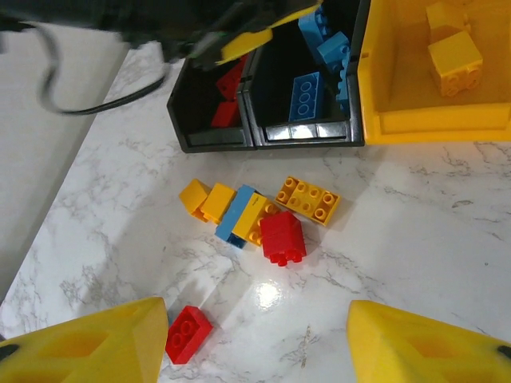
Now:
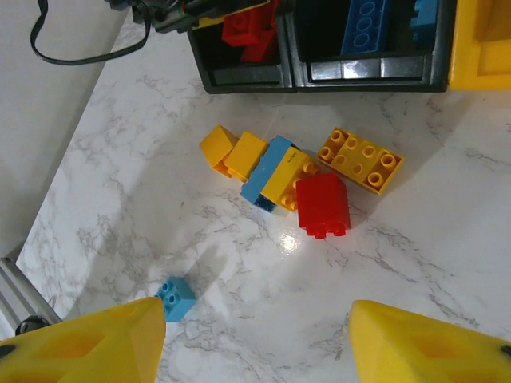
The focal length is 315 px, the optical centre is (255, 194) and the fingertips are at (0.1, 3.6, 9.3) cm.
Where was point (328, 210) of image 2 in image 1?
[286, 241]
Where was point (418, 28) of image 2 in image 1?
[342, 101]
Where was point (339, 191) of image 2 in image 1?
[294, 225]
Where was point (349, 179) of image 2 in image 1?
[301, 215]
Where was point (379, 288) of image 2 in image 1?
[331, 301]
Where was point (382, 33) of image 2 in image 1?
[318, 104]
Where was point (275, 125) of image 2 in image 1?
[241, 177]
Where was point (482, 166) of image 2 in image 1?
[396, 199]
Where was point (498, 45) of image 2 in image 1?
[390, 114]
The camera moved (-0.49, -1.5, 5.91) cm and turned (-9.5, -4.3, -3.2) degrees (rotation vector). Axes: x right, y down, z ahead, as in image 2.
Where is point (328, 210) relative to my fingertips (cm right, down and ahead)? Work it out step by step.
In image 1: (286, 241)
Lens distortion: small
Without the rotation = (286, 241) rotated by (9.5, 4.3, 3.2) degrees = (308, 191)
Disparity in x = 308 − 328 = -20 px
Pixels from centre = 308 − 255 = 53 px
Depth = (focal length × move right − pixels from centre × move ahead) / disparity = (315 × (-0.49) − 53 × 5.91) / (-20) = (-154.35 − 313.23) / (-20) = -467.58 / (-20) = 23.4 cm
Right of the camera = (x − centre x) × depth / focal length = (328 − 255) × 23.4 / 315 = 5.4 cm
Down from the camera = (y − centre y) × depth / focal length = (210 − 194) × 23.4 / 315 = 1.2 cm
Offset = (right, down, depth) − fingertips = (5.4, 1.2, 23.4) − (0.1, 3.6, 9.3) = (5.3, -2.4, 14.1) cm
Between the fingers? no
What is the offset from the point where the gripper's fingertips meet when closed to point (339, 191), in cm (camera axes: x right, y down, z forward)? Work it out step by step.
In image 1: (294, 225)
Lens distortion: small
Without the rotation = (294, 225) rotated by (9.5, 4.3, 3.2) degrees = (318, 176)
Disparity in x = 318 − 339 = -21 px
Pixels from centre = 318 − 255 = 63 px
Depth = (focal length × move right − pixels from centre × move ahead) / disparity = (315 × (-0.49) − 63 × 5.91) / (-21) = (-154.35 − 372.33) / (-21) = -526.68 / (-21) = 25.1 cm
Right of the camera = (x − centre x) × depth / focal length = (339 − 255) × 25.1 / 315 = 6.7 cm
Down from the camera = (y − centre y) × depth / focal length = (191 − 194) × 25.1 / 315 = -0.2 cm
Offset = (right, down, depth) − fingertips = (6.7, -0.2, 25.1) − (0.1, 3.6, 9.3) = (6.6, -3.8, 15.8) cm
Between the fingers? no
